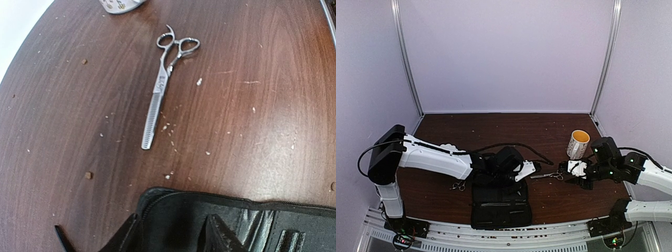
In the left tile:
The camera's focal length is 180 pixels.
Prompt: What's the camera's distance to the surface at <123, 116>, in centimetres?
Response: About 19.2 cm.

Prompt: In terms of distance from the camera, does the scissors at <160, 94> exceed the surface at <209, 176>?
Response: Yes.

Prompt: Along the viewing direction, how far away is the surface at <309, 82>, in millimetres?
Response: About 157 mm.

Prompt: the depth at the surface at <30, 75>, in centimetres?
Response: About 26.9 cm.

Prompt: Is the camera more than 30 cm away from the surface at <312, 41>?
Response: No.

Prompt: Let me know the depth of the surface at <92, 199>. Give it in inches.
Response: About 6.9 in.

